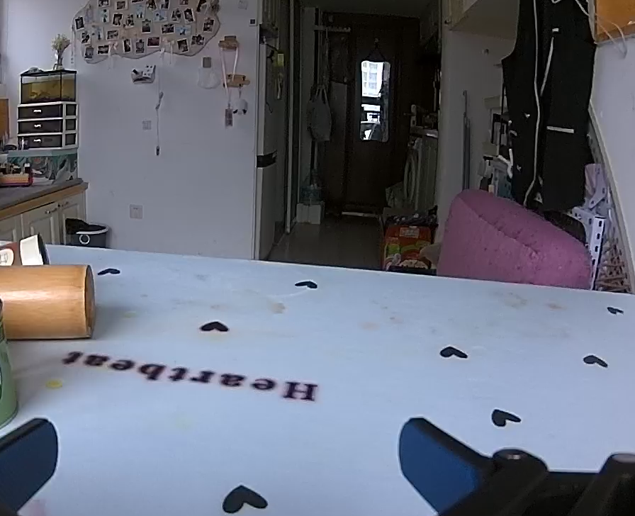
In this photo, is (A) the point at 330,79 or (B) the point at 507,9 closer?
(B) the point at 507,9

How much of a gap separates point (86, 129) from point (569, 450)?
10.313 feet

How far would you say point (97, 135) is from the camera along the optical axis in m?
2.914

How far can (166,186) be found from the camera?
2969mm

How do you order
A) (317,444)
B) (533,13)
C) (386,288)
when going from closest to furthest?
(317,444), (386,288), (533,13)

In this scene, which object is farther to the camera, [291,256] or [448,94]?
[291,256]

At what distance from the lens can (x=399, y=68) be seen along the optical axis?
14.211 ft

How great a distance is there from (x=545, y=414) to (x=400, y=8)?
4.311 metres

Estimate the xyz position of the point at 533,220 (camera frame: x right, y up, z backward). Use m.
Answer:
(0.461, 0.083, -1.059)

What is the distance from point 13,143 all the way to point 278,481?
321.9 cm

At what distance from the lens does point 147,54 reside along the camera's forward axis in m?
2.783

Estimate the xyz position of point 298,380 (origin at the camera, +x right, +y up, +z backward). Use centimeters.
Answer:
(-1.5, -9.8, -41.7)

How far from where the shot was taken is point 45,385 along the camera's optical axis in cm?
36.6

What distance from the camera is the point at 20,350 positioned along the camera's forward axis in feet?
1.359

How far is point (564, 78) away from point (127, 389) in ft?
3.382

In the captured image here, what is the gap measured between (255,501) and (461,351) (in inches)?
11.11

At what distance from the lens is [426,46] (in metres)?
3.994

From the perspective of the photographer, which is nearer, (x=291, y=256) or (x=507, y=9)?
(x=507, y=9)

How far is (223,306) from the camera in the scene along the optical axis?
1.828 feet

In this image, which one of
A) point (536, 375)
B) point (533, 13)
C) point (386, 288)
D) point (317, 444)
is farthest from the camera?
point (533, 13)

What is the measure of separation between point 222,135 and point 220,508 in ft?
9.111

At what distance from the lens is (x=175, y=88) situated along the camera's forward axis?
2824mm

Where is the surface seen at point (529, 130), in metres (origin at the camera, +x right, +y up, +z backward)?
(0.521, 0.308, -1.186)
